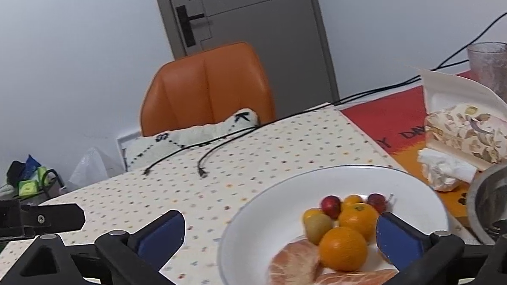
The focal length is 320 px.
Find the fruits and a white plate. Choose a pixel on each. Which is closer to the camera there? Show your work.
Fruits: at (342, 232), depth ≈ 25.3 cm
White plate: at (253, 223), depth ≈ 32.4 cm
Comparison: 25.3 < 32.4
Closer to the camera: fruits
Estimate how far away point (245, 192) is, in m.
0.441
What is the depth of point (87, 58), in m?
1.577
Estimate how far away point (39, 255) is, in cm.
6.7
